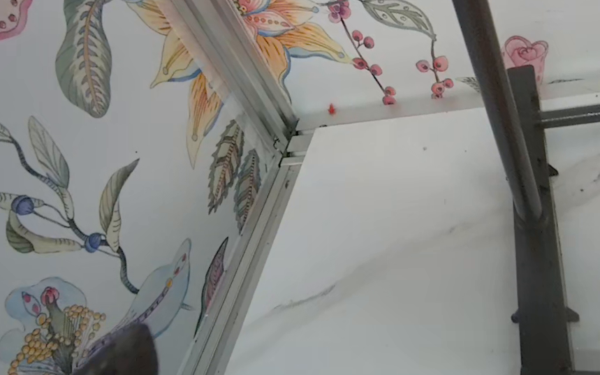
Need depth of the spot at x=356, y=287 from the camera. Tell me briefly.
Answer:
The spot at x=356, y=287 is at a depth of 359 millimeters.
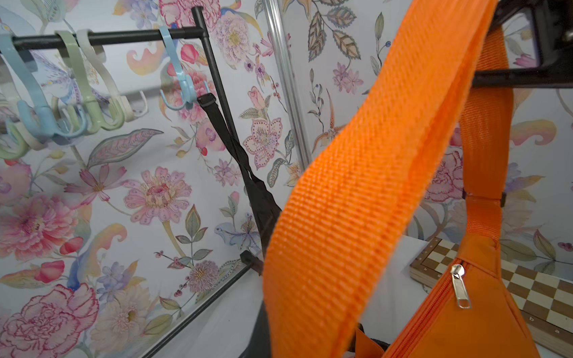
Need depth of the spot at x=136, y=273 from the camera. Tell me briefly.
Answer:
The spot at x=136, y=273 is at a depth of 534 millimeters.
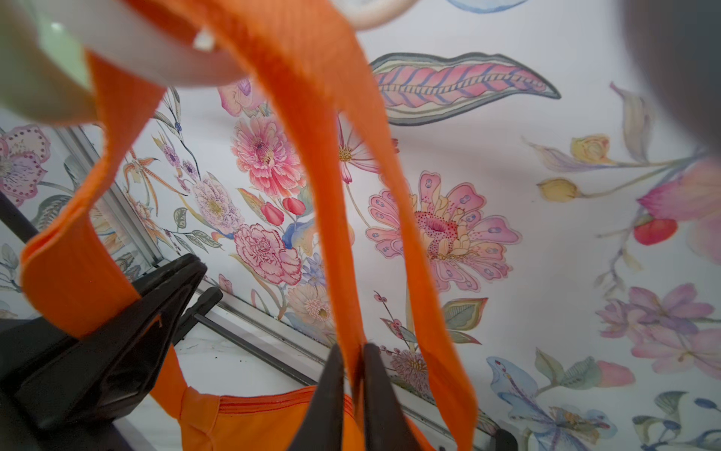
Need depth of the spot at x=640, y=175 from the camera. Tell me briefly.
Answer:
The spot at x=640, y=175 is at a depth of 163 millimeters.
